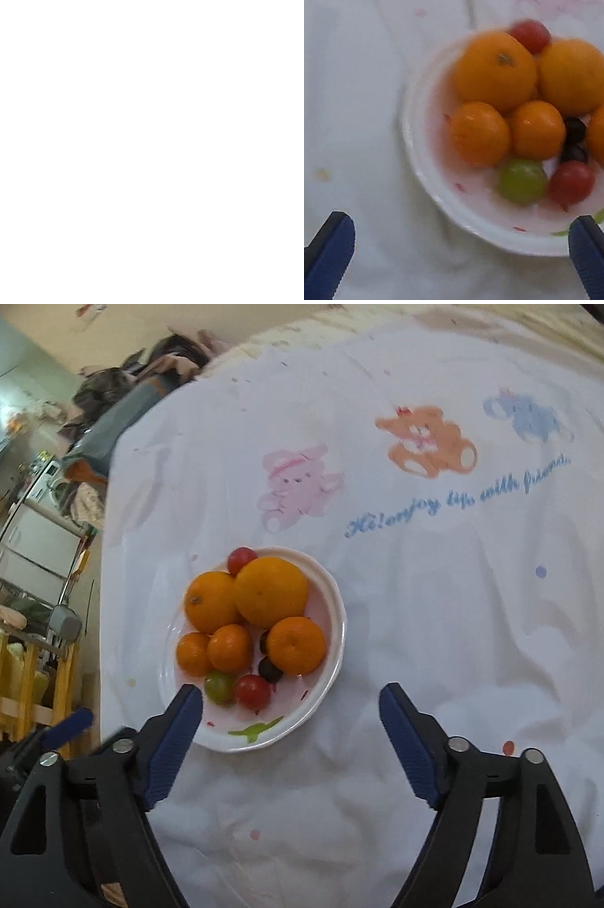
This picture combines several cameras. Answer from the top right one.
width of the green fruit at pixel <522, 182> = 33 mm
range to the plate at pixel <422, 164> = 203 mm
